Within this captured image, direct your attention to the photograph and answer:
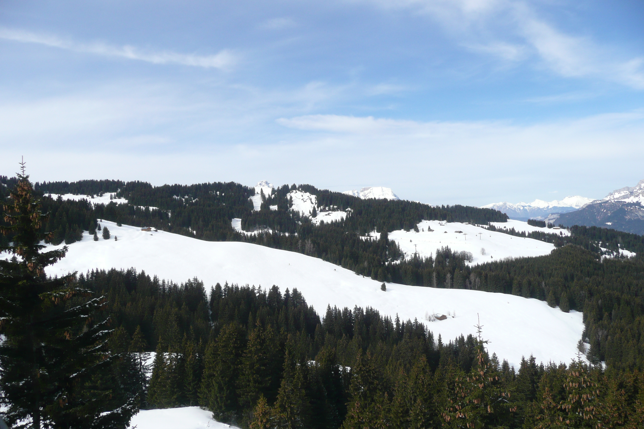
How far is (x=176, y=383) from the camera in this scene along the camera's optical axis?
138ft

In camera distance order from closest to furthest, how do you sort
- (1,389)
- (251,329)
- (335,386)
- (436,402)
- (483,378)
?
(1,389) → (483,378) → (436,402) → (335,386) → (251,329)

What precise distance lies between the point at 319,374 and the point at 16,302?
33753 mm

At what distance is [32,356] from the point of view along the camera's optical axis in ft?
41.1

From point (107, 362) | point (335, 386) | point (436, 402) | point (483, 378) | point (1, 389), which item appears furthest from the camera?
point (335, 386)

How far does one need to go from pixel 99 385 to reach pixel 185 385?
12.3 m

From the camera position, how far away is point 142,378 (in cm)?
4697

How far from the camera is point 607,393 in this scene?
3712cm

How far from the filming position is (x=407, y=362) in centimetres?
6819

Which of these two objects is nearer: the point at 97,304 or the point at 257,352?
the point at 97,304

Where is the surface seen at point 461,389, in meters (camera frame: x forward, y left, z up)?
(21.81, -8.75, -11.03)

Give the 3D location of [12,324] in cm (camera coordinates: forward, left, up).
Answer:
(1208, 1079, -382)

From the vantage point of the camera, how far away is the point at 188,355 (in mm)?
45062

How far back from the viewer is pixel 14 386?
475 inches

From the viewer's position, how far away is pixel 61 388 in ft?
42.5

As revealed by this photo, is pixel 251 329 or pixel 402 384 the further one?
pixel 251 329

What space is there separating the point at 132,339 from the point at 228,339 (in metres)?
33.3

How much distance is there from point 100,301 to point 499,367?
269 feet

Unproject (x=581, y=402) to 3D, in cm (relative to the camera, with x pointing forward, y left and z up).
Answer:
(2173, -1629, -1178)

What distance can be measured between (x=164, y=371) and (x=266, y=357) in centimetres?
1396

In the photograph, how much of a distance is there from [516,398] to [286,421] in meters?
45.5

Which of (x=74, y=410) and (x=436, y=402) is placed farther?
(x=436, y=402)

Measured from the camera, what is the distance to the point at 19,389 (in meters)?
12.1
